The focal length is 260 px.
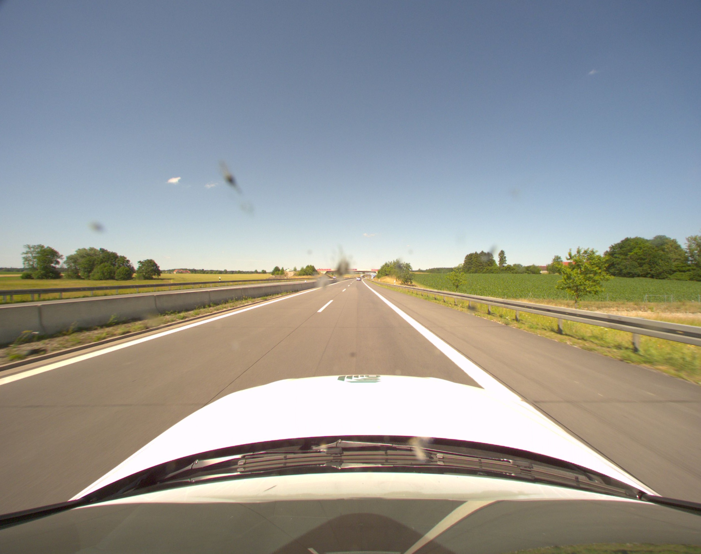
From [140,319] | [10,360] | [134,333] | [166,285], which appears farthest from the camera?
[166,285]

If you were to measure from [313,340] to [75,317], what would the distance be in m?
6.66

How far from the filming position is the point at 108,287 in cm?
2065

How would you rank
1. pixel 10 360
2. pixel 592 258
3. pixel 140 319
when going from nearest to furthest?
1. pixel 10 360
2. pixel 140 319
3. pixel 592 258

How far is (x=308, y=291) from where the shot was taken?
28300 mm

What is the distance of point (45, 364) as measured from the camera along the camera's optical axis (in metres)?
4.69

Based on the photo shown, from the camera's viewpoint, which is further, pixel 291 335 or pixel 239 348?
pixel 291 335

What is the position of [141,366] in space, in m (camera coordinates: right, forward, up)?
(-3.68, 4.51, -1.55)

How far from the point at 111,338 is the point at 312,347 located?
214 inches

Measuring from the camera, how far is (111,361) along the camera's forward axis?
4.84m

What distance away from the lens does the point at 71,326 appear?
22.7 ft

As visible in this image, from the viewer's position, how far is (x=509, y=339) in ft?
20.5

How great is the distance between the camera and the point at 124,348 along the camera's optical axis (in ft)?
19.3

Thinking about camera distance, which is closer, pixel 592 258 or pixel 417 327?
pixel 417 327

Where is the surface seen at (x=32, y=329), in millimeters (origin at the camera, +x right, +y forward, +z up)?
(-7589, 6160, -1251)

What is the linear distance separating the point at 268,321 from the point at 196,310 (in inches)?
179

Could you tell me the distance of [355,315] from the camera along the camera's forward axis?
10464 mm

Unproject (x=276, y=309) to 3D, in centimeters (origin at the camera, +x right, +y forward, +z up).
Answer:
(-380, 1261, -161)

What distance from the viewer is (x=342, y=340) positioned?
636 centimetres

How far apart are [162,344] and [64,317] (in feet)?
10.6

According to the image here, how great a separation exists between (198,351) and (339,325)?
401 centimetres

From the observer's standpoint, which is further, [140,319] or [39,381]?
[140,319]

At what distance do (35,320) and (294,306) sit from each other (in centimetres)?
874
